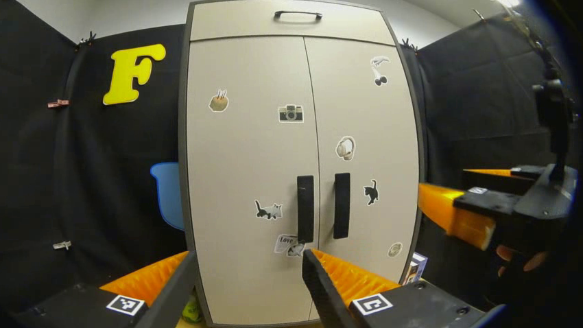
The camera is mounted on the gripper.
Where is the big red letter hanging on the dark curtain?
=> The letter is yellow, and it's at the upper left.
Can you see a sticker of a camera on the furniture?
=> Yes, there is a camera sticker on the left door.
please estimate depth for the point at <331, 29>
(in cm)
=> 42.3 centimetres.
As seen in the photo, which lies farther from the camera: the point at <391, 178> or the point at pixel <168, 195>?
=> The point at pixel <168, 195>.
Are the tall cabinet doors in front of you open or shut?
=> The cabinet doors are shut.
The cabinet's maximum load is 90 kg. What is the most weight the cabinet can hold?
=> The cabinet can hold at most 90 kg.
